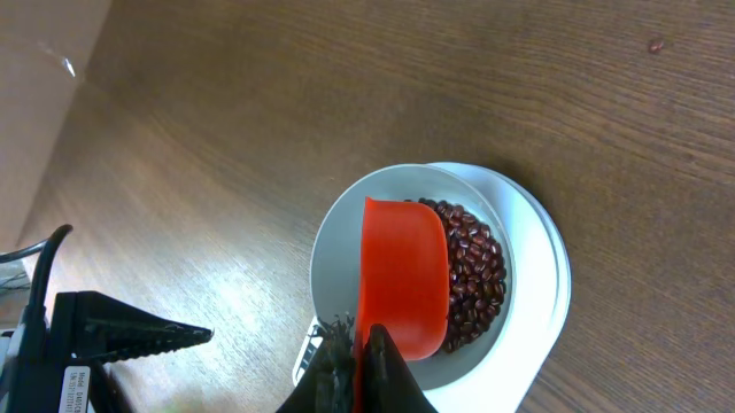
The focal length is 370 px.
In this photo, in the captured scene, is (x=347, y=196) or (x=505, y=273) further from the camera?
(x=347, y=196)

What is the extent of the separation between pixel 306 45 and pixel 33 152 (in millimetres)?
665

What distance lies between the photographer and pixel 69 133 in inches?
27.72

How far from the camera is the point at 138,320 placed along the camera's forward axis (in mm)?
221

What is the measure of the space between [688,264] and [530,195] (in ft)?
0.288

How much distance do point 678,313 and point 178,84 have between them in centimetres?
58.1

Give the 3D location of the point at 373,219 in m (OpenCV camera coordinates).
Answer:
(0.003, 0.004, 0.117)

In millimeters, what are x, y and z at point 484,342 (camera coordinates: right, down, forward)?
(61, 70, 189)

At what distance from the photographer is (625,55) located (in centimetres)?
23.3

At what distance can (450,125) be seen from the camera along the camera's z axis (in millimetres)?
288

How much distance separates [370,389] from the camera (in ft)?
0.222

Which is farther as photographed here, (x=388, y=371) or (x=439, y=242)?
(x=439, y=242)

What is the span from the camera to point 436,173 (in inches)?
7.86

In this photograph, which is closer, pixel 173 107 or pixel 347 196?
pixel 347 196

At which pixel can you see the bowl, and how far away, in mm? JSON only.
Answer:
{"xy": [331, 248], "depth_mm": 237}

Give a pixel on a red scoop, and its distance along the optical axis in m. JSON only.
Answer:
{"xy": [401, 275], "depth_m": 0.109}

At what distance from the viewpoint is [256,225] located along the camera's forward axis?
0.384 m

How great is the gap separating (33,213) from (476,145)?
0.872 metres

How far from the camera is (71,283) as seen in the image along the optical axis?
1.939ft
